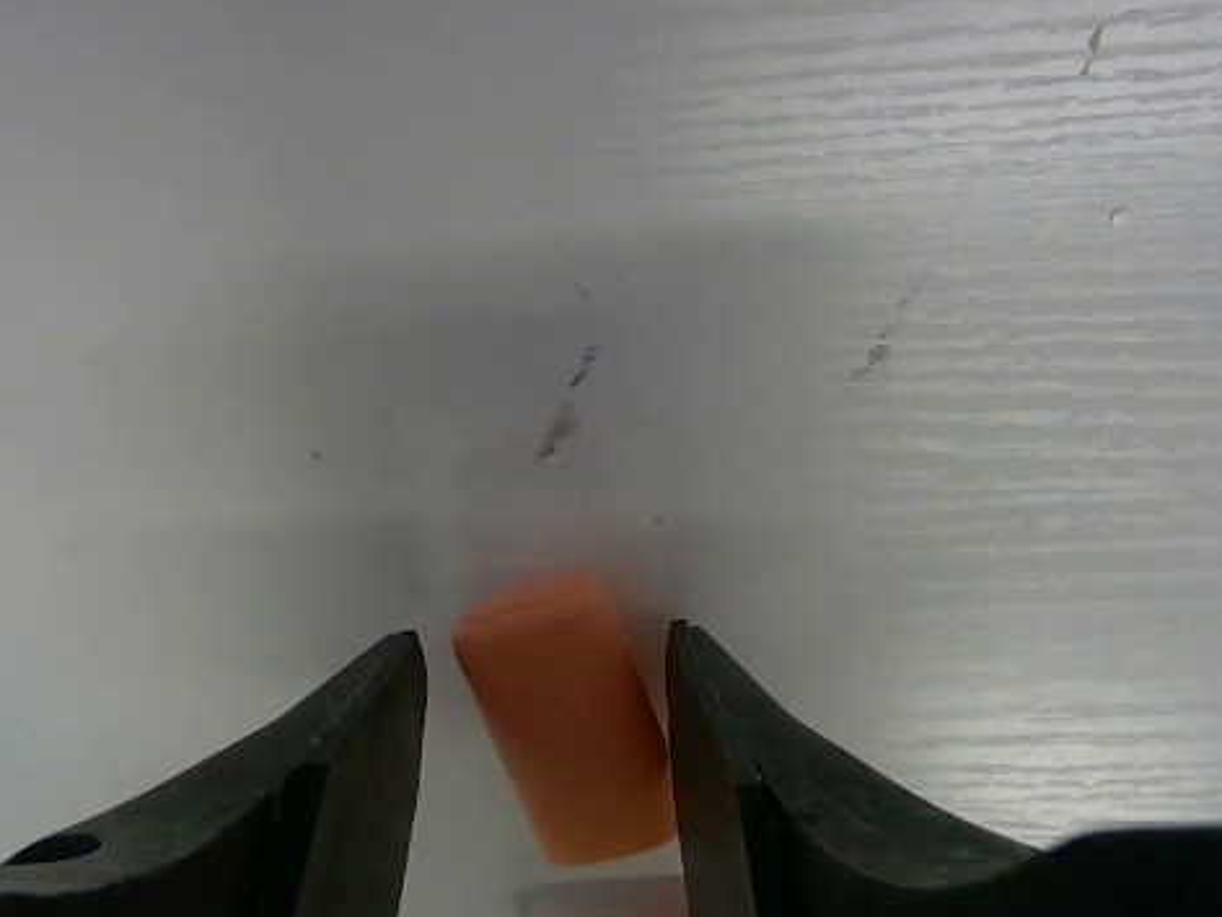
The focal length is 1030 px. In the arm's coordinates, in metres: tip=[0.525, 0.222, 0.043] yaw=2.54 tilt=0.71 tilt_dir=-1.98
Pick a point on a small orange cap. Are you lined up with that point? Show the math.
Small orange cap: at (570, 734)
Going straight down, the gripper lands at: (543, 650)
Error right in the picture ≈ 0.005 m
Error up in the picture ≈ -0.010 m
Picture right, in the arm's axes = (cos(yaw), sin(yaw)) = (cos(2.54), sin(2.54)) = (-0.824, 0.566)
Picture up, in the arm's axes = (-sin(yaw), cos(yaw)) = (-0.566, -0.824)
Move = error right * picture right + error up * picture up = 0.005 * (-0.824, 0.566) + (-0.010) * (-0.566, -0.824) = (0.002, 0.011) m
Goal = tip + move = (0.525, 0.222) + (0.002, 0.011) = (0.527, 0.233) m
Length of the move = sqrt(0.002^2 + 0.011^2) = 0.011 m
Lined up (within 0.02 m)? 0.011 < 0.02, so yes
